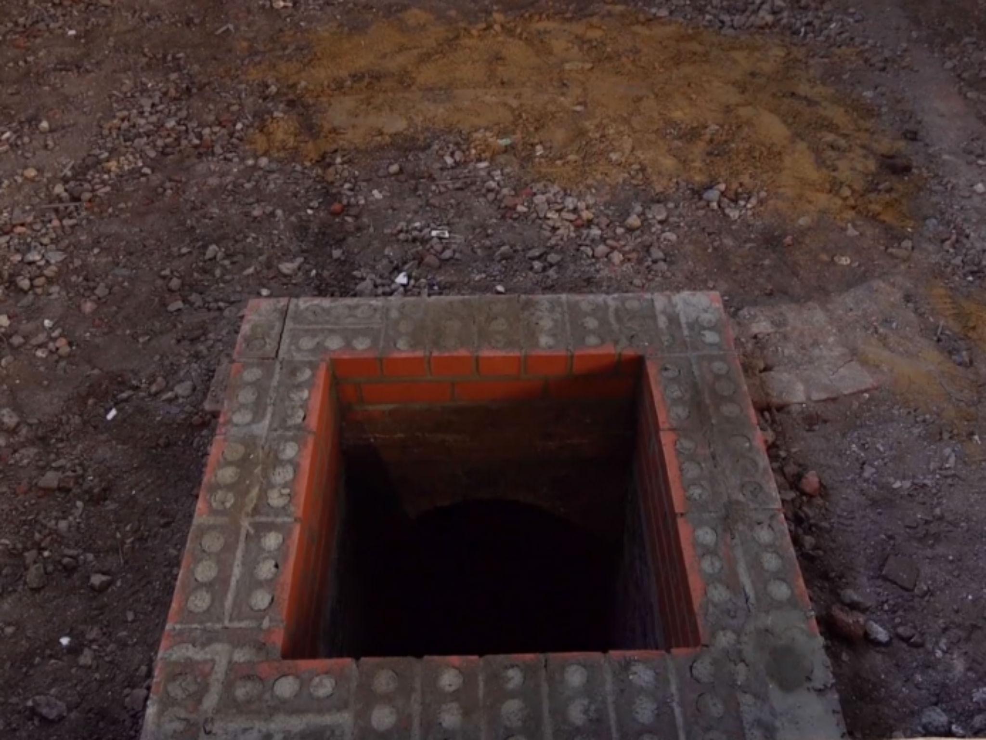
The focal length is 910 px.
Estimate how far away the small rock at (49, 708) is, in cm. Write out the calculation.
Opposite edges: (30, 699), (65, 717)
Actual size ~ 12.2 cm
Apparent size = sqrt((65 - 30)**2 + (717 - 699)**2) = 39 px
Depth = focal length * actual size / apparent size = 910 * 12.2 / 39 = 284.7 cm
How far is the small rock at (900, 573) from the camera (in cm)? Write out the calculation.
Opposite edges: (884, 562), (918, 580)
Actual size ~ 13.0 cm
Apparent size = sqrt((918 - 884)**2 + (580 - 562)**2) = 38 px
Depth = focal length * actual size / apparent size = 910 * 13.0 / 38 = 311.3 cm
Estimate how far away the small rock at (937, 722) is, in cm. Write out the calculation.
Opposite edges: (920, 721), (949, 721)
Actual size ~ 8.9 cm
Apparent size = 949 - 920 = 29 px
Depth = focal length * actual size / apparent size = 910 * 8.9 / 29 = 279.3 cm
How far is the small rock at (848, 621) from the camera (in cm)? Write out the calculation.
Opposite edges: (827, 615), (865, 632)
Actual size ~ 13.4 cm
Apparent size = sqrt((865 - 827)**2 + (632 - 615)**2) = 42 px
Depth = focal length * actual size / apparent size = 910 * 13.4 / 42 = 290.3 cm
